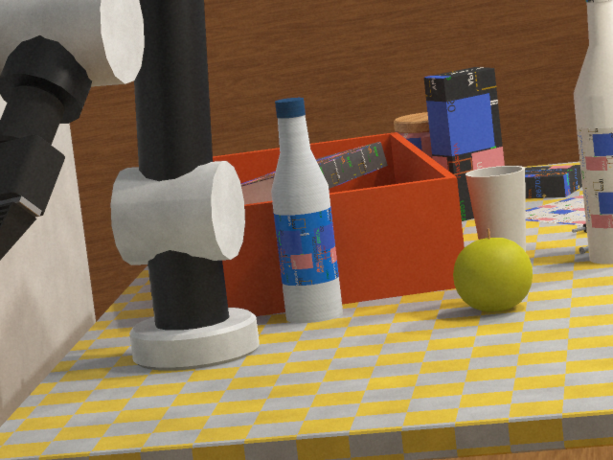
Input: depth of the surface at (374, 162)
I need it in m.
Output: About 2.92 m.
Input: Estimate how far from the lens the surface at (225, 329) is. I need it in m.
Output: About 2.44 m.
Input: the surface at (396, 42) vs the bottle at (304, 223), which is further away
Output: The surface at (396, 42).
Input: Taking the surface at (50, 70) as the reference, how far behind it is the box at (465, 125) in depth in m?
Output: About 0.99 m.
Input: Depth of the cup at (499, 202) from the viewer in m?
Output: About 2.69 m.
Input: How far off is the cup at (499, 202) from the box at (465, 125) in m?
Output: About 0.37 m.
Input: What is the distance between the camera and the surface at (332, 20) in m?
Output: About 5.48 m.
